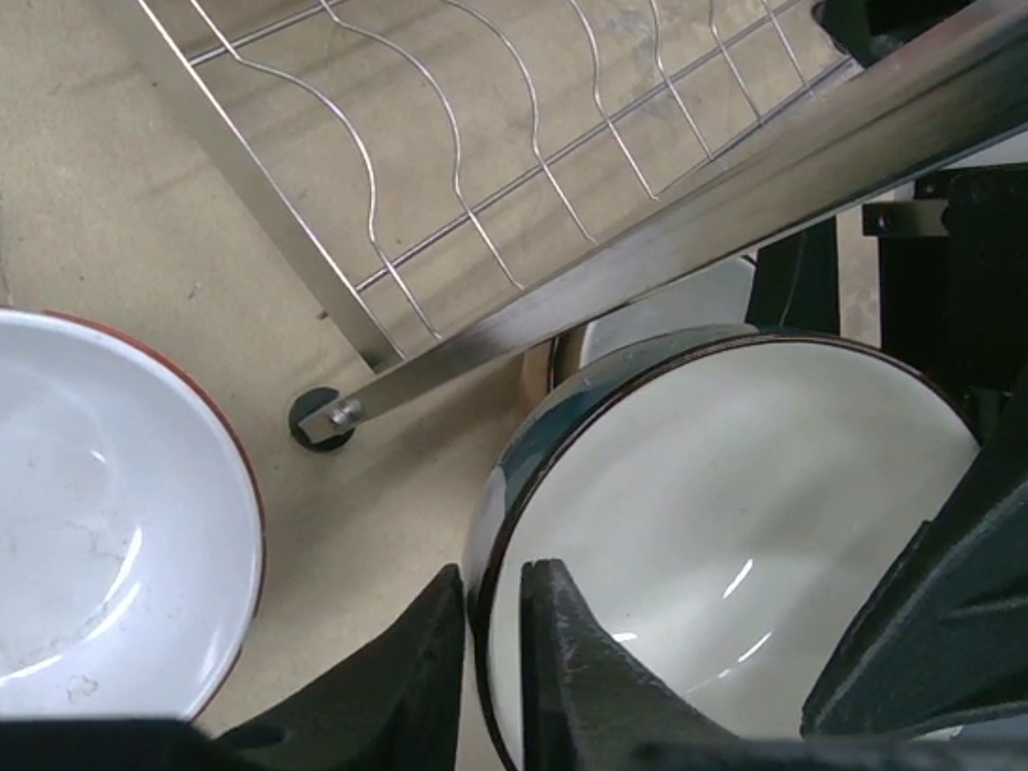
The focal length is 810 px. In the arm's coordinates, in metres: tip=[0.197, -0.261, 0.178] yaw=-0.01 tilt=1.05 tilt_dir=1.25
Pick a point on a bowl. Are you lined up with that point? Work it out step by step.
Bowl: at (2, 546)
Where the gripper would land if lowered straight down: (304, 565)
Gap right in the image ≈ -0.089 m
Gap up in the image ≈ 0.005 m
Image right, in the arm's axes = (cos(yaw), sin(yaw)) = (cos(-0.01), sin(-0.01)) = (1.000, -0.010)
Image up, in the arm's axes = (-sin(yaw), cos(yaw)) = (0.010, 1.000)
Move = gap right × image right + gap up × image up = -0.089 × (1.000, -0.010) + 0.005 × (0.010, 1.000) = (-0.089, 0.006) m
Target = tip + move = (0.197, -0.261) + (-0.089, 0.006) = (0.108, -0.255) m
Distance to move = √((-0.089)² + 0.006²) = 0.089 m
Lined up (within 0.02 m)? 0.089 ≥ 0.02, so no
